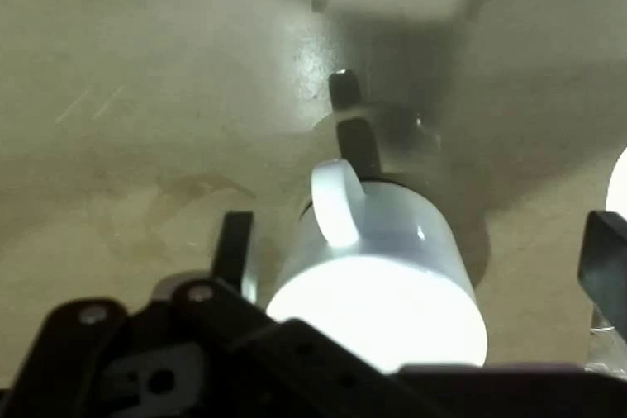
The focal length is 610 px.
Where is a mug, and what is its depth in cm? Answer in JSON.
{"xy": [373, 281], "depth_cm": 22.7}
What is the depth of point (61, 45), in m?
0.265
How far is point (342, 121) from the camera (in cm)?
27.2
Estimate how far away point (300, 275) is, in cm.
23.0
